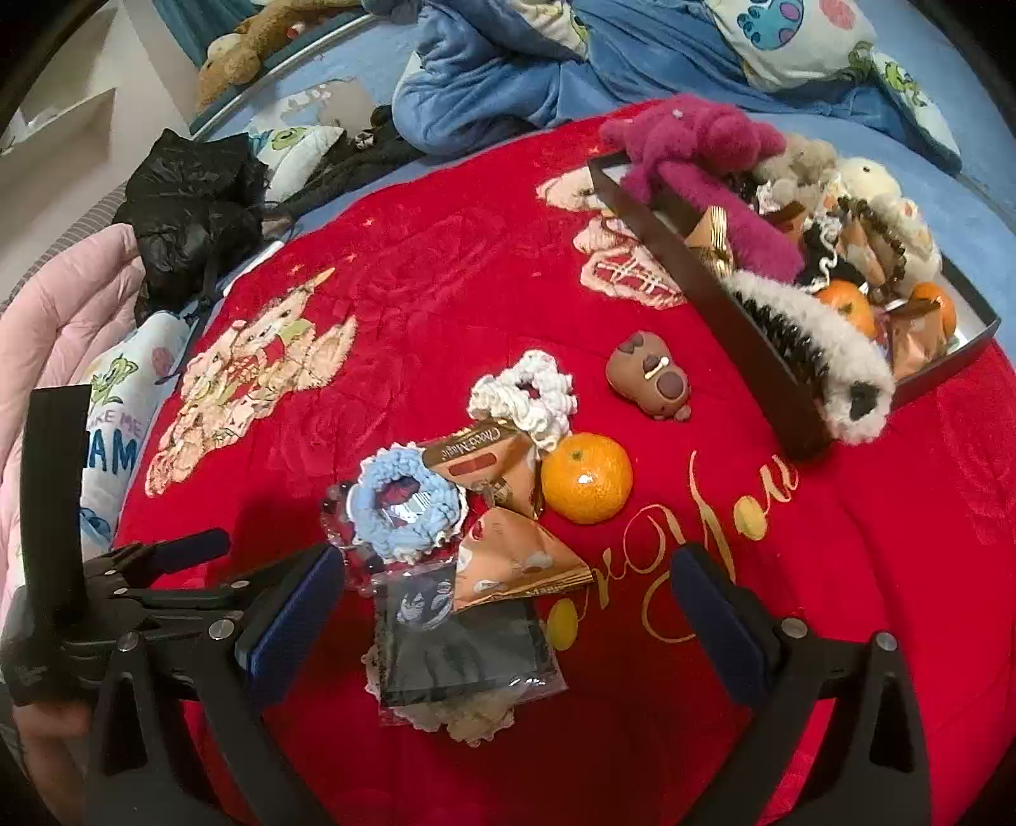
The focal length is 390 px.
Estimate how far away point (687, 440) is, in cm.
16.8
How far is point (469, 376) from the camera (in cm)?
23.8
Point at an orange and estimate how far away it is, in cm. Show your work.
Location: (587, 477)
Edge pixels: (541, 479), (632, 479)
Span in pixels = 632 - 541 = 91 px
Actual span ≈ 3.8 cm
Depth = focal length · actual span / span in pixels = 390 · 3.8 / 91 = 16.3 cm
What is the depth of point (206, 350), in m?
0.466
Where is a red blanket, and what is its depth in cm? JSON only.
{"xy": [456, 274], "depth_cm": 31.8}
